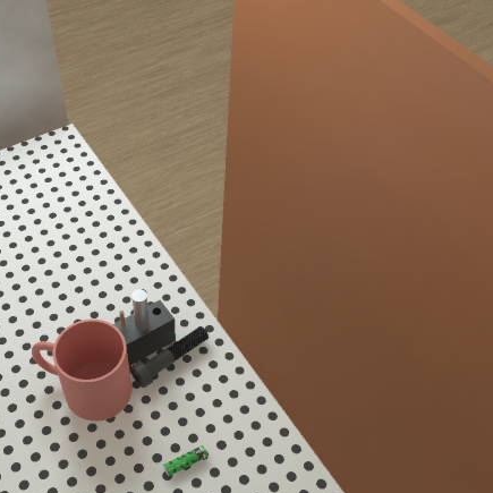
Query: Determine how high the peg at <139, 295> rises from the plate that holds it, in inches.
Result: 2.4 inches
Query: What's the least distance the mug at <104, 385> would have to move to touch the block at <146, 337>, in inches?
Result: 0.3 inches
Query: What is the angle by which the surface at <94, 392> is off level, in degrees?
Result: 90 deg
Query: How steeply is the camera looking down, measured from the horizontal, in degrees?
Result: 50 deg
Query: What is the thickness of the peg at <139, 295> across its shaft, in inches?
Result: 0.7 inches
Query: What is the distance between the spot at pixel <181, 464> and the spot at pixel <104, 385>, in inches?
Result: 4.9 inches
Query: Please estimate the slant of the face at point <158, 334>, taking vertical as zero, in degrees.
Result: 1 deg
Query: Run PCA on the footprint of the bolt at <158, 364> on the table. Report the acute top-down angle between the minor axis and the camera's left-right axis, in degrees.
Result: 45 deg
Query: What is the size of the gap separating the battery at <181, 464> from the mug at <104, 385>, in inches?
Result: 3.4 inches
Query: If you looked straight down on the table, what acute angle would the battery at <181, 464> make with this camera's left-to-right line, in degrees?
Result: 31 deg
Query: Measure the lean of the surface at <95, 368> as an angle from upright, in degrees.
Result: 89 deg
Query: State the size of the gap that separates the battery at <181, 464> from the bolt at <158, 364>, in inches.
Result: 3.8 inches
